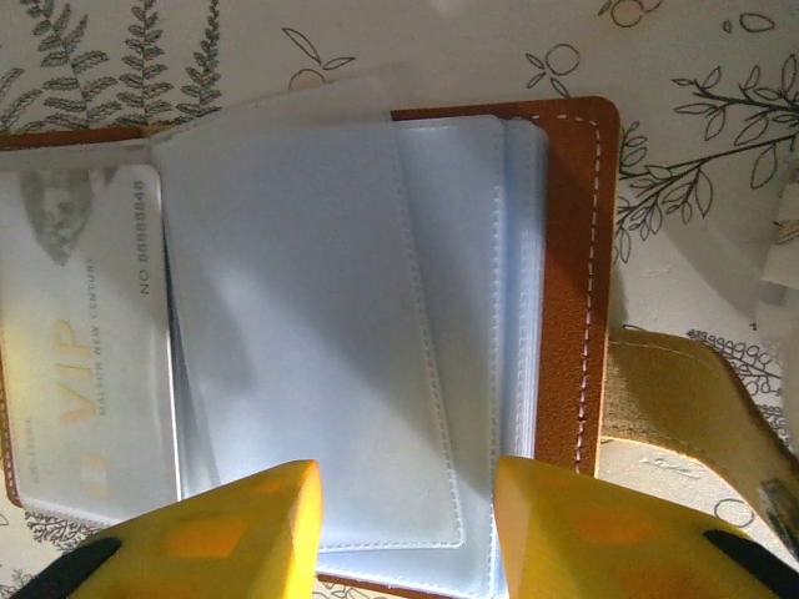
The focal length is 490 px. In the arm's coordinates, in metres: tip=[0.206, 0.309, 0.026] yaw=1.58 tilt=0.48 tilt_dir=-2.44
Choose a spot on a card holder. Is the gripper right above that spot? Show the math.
Card holder: pixel (576, 250)
Where the gripper would land: (419, 469)
Error right in the image ≈ 0.030 m
Error up in the image ≈ 0.045 m
Image right, in the arm's axes = (cos(yaw), sin(yaw)) = (cos(1.58), sin(1.58)) = (-0.009, 1.000)
Image up, in the arm's axes = (-sin(yaw), cos(yaw)) = (-1.000, -0.009)
Move = error right · image right + error up · image up = 0.030 · (-0.009, 1.000) + 0.045 · (-1.000, -0.009) = (-0.045, 0.030) m
Goal = tip + move = (0.206, 0.309) + (-0.045, 0.030) = (0.161, 0.339) m
Length of the move = √((-0.045)² + 0.030²) = 0.054 m
Lined up (within 0.02 m)? 0.054 ≥ 0.02, so no
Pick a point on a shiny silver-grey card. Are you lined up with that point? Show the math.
Shiny silver-grey card: pixel (88, 363)
Where the gripper would land: (419, 469)
Error right in the image ≈ -0.082 m
Error up in the image ≈ 0.019 m
Image right, in the arm's axes = (cos(yaw), sin(yaw)) = (cos(1.58), sin(1.58)) = (-0.009, 1.000)
Image up, in the arm's axes = (-sin(yaw), cos(yaw)) = (-1.000, -0.009)
Move = error right · image right + error up · image up = -0.082 · (-0.009, 1.000) + 0.019 · (-1.000, -0.009) = (-0.018, -0.082) m
Goal = tip + move = (0.206, 0.309) + (-0.018, -0.082) = (0.188, 0.227) m
Length of the move = √((-0.018)² + (-0.082)²) = 0.084 m
Lined up (within 0.02 m)? 0.084 ≥ 0.02, so no
